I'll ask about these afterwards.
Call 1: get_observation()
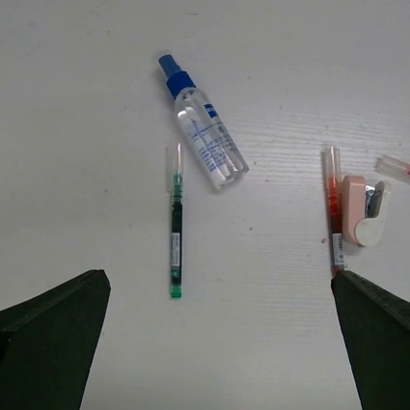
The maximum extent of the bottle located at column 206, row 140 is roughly 12.8 centimetres.
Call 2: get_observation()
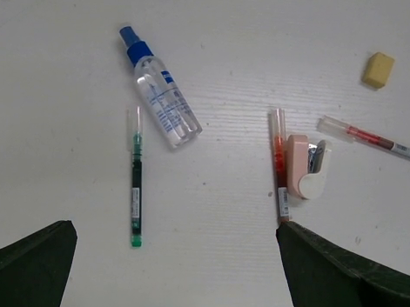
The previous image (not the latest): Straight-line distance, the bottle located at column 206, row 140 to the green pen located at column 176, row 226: 8.1 centimetres.
